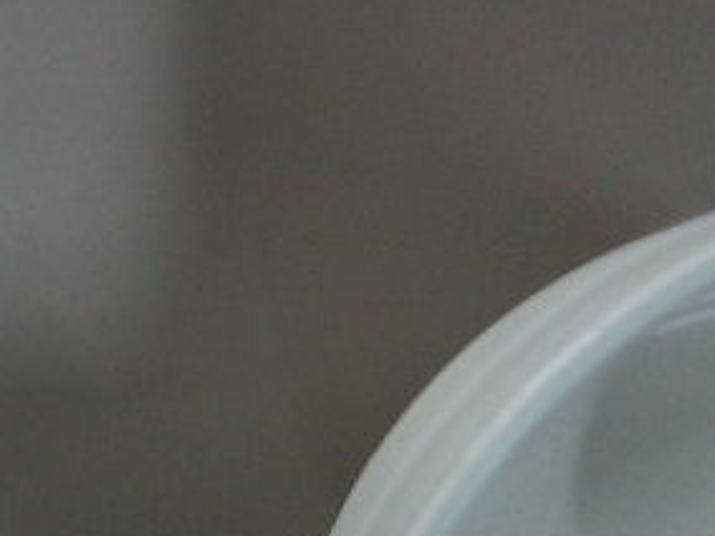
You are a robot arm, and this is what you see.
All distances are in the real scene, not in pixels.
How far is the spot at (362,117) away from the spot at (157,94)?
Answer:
0.031 meters
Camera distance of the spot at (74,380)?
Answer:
0.175 meters
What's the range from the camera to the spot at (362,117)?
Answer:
0.178 meters
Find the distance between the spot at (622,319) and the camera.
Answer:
0.188 meters
